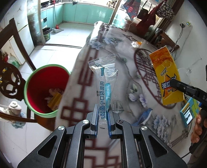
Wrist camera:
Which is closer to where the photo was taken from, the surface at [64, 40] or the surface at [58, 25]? surface at [64, 40]
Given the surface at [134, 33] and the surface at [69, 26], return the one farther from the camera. surface at [69, 26]
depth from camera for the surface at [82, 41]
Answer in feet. 5
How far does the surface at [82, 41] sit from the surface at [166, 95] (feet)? 6
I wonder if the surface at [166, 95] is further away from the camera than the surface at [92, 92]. no
